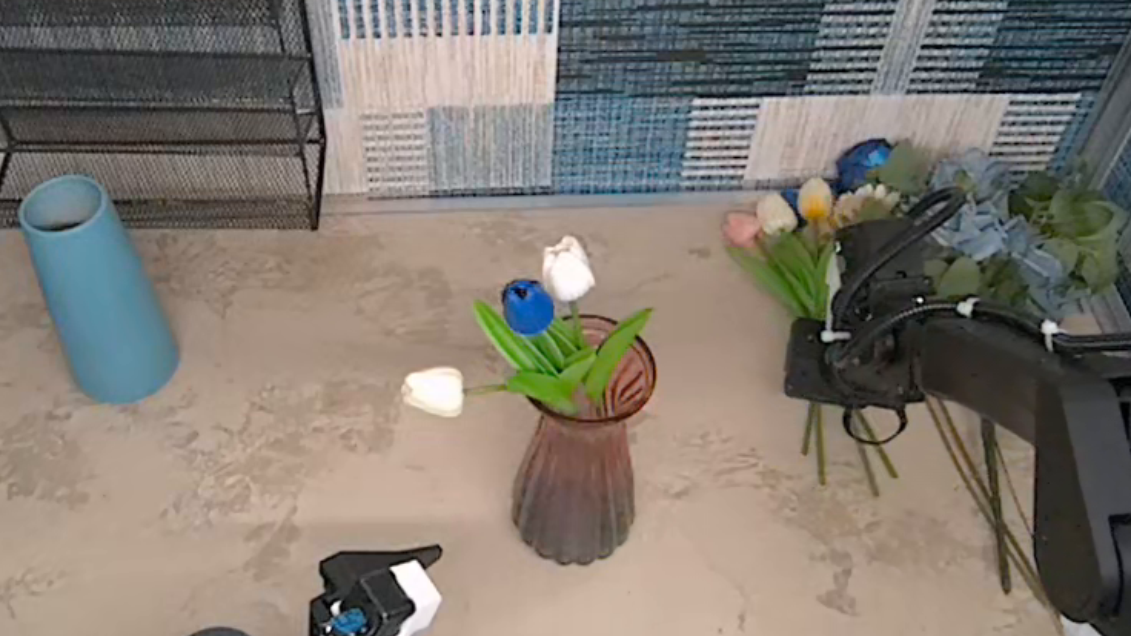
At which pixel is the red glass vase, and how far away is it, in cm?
(572, 501), 102.9 cm
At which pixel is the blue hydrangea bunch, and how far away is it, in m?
(1005, 234), 1.083 m
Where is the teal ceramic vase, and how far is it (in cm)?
(123, 347), 105.0 cm
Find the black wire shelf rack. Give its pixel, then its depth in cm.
(140, 49), 112.7 cm
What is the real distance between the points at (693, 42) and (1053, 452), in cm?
64.1
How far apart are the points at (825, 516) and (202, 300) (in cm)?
62.5
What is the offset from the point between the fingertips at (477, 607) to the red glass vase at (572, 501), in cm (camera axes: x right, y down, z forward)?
8.4, -3.1, 25.0
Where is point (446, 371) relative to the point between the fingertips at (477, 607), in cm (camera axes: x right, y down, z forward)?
-2.1, -15.8, 1.1
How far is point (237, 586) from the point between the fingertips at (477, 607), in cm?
27.2
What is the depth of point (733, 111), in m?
1.21
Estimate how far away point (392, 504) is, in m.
1.02
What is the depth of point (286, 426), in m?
1.06
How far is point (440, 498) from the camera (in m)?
1.02
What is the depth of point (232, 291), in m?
1.17
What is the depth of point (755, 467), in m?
1.03
